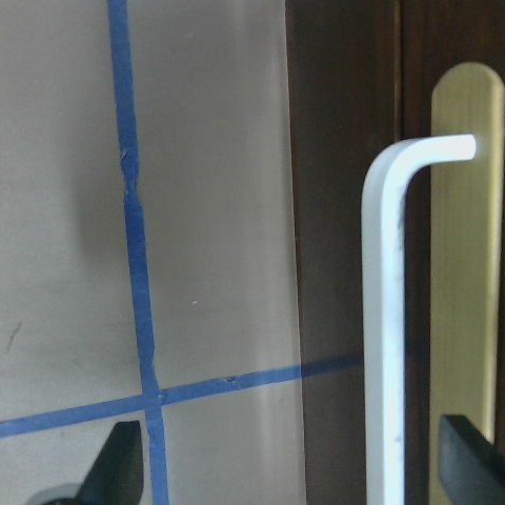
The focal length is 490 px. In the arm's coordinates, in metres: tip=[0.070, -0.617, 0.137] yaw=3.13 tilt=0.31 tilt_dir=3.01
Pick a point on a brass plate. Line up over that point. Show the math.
Brass plate: pixel (467, 264)
Where the gripper would land: (199, 316)
Gap right in the picture ≈ 0.057 m
Gap up in the picture ≈ 0.053 m
Picture right, in the arm's axes = (cos(yaw), sin(yaw)) = (cos(3.13), sin(3.13)) = (-1.000, 0.012)
Picture up, in the arm's axes = (-sin(yaw), cos(yaw)) = (-0.012, -1.000)
Move = gap right × picture right + gap up × picture up = 0.057 × (-1.000, 0.012) + 0.053 × (-0.012, -1.000) = (-0.058, -0.052) m
New position = tip + move = (0.070, -0.617) + (-0.058, -0.052) = (0.012, -0.669) m
Length of the move = √((-0.058)² + (-0.052)²) = 0.078 m
Lined up already (within 0.02 m)? 0.078 ≥ 0.02, so no
